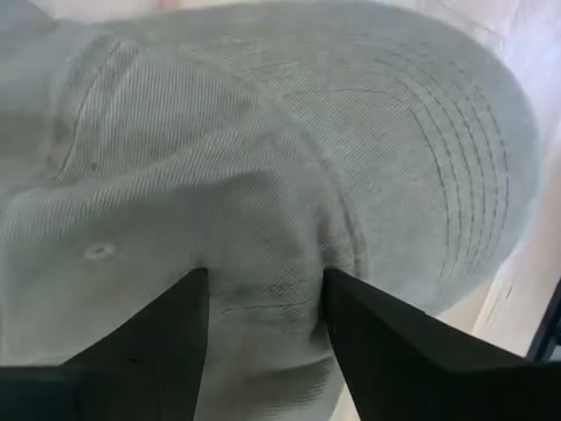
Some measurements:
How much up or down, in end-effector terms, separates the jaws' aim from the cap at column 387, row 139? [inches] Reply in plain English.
Looks like 1.5 inches up.
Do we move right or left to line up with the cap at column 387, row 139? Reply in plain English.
Right, judging by the image.
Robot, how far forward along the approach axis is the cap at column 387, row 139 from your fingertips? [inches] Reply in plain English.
0.8 inches in the pointing direction.
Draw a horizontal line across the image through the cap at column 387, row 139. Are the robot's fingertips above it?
No.
